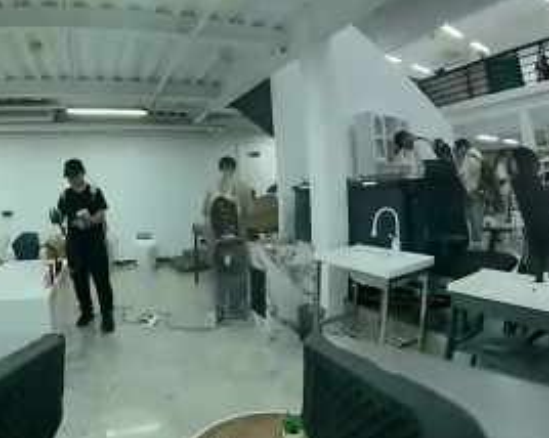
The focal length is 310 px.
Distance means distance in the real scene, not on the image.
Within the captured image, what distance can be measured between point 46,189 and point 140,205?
1.697 meters

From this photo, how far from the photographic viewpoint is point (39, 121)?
380.0 cm

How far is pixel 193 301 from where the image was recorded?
3.630 metres

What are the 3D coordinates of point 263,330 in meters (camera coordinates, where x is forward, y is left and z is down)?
(2.821, 0.075, 1.019)

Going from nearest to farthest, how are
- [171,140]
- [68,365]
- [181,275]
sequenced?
1. [68,365]
2. [181,275]
3. [171,140]

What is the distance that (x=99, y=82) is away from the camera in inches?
137.30

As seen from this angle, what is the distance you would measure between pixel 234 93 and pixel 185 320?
3.076 m

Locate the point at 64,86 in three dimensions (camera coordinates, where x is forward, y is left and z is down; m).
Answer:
(3.229, 2.716, -1.768)

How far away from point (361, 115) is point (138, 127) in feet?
11.660

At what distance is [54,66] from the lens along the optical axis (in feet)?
9.380

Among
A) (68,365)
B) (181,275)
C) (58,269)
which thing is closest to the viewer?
(68,365)

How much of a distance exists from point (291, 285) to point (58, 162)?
14.227 ft

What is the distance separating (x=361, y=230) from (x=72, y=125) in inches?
174.23

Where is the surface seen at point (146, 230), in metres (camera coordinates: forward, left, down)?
(5.225, 2.267, 0.235)

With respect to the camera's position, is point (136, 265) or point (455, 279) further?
point (136, 265)

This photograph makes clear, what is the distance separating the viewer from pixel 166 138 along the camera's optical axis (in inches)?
213.06

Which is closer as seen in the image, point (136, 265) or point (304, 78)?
point (304, 78)

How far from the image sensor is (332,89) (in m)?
2.761

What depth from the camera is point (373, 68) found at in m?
4.420

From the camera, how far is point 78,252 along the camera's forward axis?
101.89 inches

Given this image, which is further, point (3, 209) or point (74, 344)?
point (3, 209)

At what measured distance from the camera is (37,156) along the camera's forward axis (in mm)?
4085

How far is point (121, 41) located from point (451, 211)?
349.4 cm
